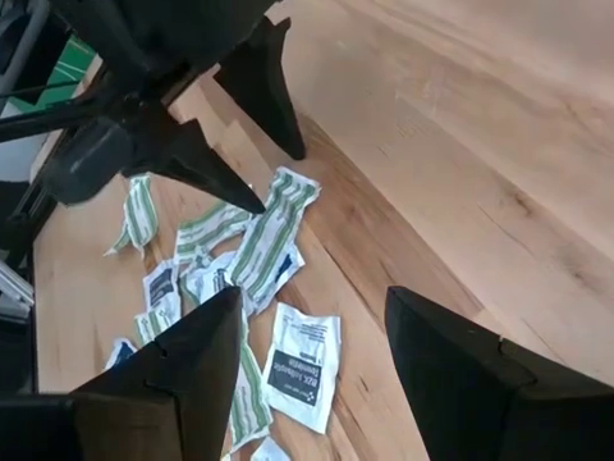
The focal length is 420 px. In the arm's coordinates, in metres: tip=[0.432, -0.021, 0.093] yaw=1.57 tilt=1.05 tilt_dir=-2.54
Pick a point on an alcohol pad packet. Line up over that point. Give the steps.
Alcohol pad packet: pixel (302, 364)
Going straight down, the gripper lands at: (469, 346)
Offset right in the picture ≈ -0.085 m
Offset up in the picture ≈ 0.000 m
Picture right, in the arm's axes = (cos(yaw), sin(yaw)) = (cos(1.57), sin(1.57)) = (0.001, 1.000)
Picture up, in the arm's axes = (-sin(yaw), cos(yaw)) = (-1.000, 0.001)
Move = offset right · picture right + offset up · picture up = -0.085 · (0.001, 1.000) + 0.000 · (-1.000, 0.001) = (0.000, -0.085) m
Target = tip + move = (0.432, -0.021) + (0.000, -0.085) = (0.432, -0.106) m
Length of the move = √(0.000² + (-0.085)²) = 0.085 m
Already lined up (within 0.02 m)? 0.085 ≥ 0.02, so no
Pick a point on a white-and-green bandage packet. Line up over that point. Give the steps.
White-and-green bandage packet: pixel (219, 224)
Going straight down, the gripper lands at: (469, 346)
Offset right in the picture ≈ -0.158 m
Offset up in the picture ≈ 0.104 m
Picture right, in the arm's axes = (cos(yaw), sin(yaw)) = (cos(1.57), sin(1.57)) = (0.001, 1.000)
Picture up, in the arm's axes = (-sin(yaw), cos(yaw)) = (-1.000, 0.001)
Move = offset right · picture right + offset up · picture up = -0.158 · (0.001, 1.000) + 0.104 · (-1.000, 0.001) = (-0.104, -0.158) m
Target = tip + move = (0.432, -0.021) + (-0.104, -0.158) = (0.328, -0.179) m
Length of the move = √((-0.104)² + (-0.158)²) = 0.189 m
Already lined up (within 0.02 m)? 0.189 ≥ 0.02, so no
